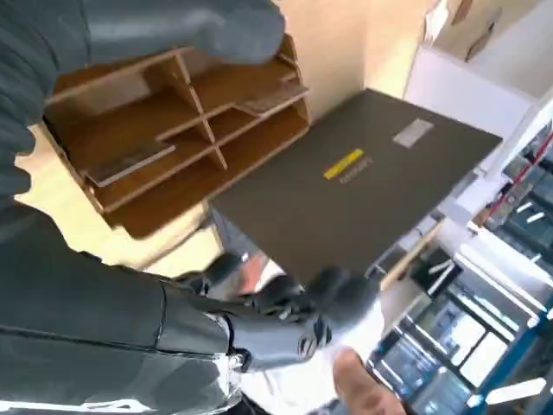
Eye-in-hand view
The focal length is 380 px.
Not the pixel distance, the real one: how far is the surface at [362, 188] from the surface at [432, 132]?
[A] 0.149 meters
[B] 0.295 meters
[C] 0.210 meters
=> A
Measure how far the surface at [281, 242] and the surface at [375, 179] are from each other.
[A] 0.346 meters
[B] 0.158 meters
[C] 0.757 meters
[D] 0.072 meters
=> B
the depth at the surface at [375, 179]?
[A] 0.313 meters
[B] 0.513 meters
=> B
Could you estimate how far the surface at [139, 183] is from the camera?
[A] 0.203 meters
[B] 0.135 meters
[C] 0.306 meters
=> C
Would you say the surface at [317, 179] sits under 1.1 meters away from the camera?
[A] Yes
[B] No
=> A
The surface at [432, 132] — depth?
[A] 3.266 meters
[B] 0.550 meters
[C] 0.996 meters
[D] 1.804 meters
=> B
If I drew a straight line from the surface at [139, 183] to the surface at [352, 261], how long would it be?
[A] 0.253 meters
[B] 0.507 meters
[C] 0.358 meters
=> A
